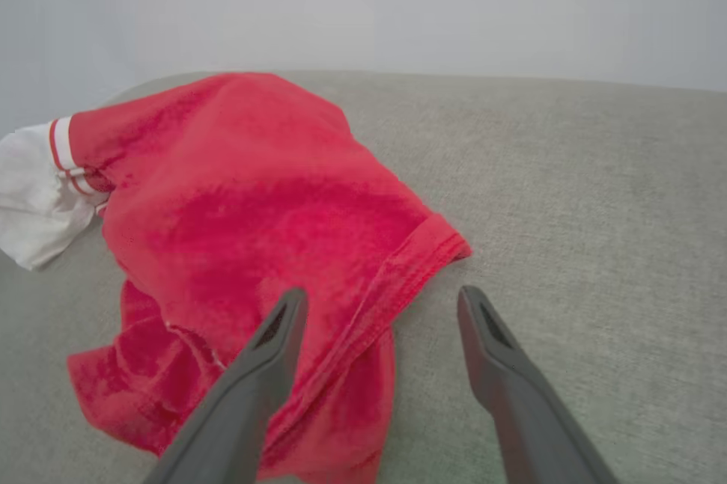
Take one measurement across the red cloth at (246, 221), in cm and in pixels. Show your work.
Real size: about 18.6 cm
Opposite edges: (152, 451), (301, 89)
Size in pixels = sqrt((301 - 152)^2 + (451 - 89)^2) = 391 px
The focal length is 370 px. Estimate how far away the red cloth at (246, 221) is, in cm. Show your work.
Distance from the camera = focal length * real size / size in pixels = 370 * 18.6 / 391 = 17.6 cm
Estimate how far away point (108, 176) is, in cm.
24.9
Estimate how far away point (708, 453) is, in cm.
12.7
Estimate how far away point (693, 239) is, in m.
0.185
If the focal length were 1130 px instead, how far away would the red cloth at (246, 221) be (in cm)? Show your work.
Distance from the camera = focal length * real size / size in pixels = 1130 * 18.6 / 391 = 53.8 cm
